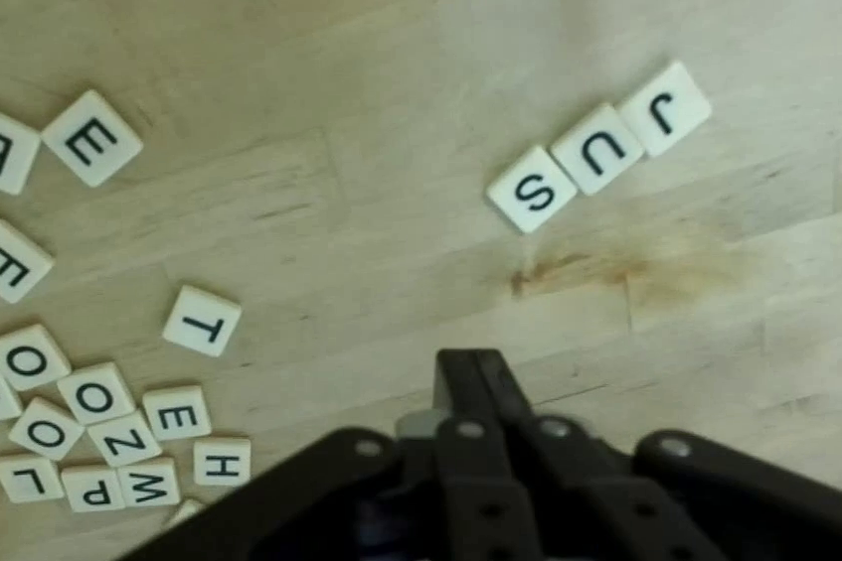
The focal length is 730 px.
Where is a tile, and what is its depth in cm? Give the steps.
Pixel: (91, 139)
Edge pixels: (66, 164), (118, 115)
Apparent size = sqrt((118 - 66)^2 + (164 - 115)^2) = 71 px
True size ≈ 1.9 cm
Distance from the camera = focal length * true size / apparent size = 730 * 1.9 / 71 = 19.5 cm
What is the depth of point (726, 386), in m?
0.246
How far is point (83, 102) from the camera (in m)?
0.180
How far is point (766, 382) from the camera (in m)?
0.246
